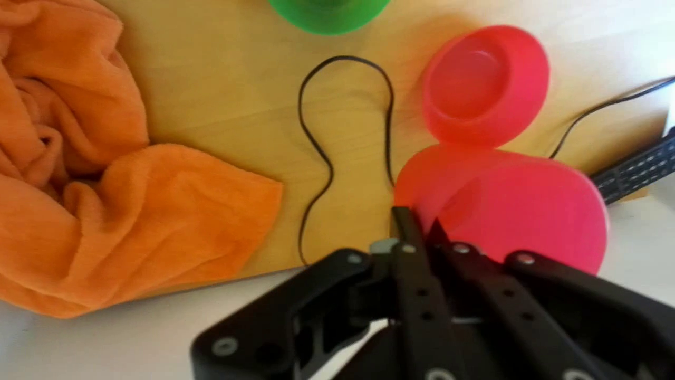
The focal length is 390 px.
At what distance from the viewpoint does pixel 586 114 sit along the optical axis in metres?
0.43

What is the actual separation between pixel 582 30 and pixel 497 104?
103 millimetres

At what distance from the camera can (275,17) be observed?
0.36m

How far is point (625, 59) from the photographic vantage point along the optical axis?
0.41m

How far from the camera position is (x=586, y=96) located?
0.42 meters

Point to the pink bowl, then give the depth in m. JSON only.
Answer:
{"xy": [519, 79], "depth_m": 0.395}

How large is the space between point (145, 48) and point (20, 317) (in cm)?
38.3

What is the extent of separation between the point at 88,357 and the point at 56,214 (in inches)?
7.89

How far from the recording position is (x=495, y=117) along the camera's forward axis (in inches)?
16.44

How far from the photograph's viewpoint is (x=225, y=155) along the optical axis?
429 mm

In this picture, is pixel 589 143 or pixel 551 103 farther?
pixel 589 143

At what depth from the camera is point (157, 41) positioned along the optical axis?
36.3cm

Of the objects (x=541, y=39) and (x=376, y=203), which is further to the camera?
(x=376, y=203)

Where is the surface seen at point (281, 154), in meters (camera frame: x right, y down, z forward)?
(-0.064, -0.042, 0.434)

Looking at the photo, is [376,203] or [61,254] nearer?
[61,254]

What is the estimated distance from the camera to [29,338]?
1.563 ft

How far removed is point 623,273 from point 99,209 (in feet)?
1.84

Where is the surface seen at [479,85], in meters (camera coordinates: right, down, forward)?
(0.147, -0.112, 0.407)
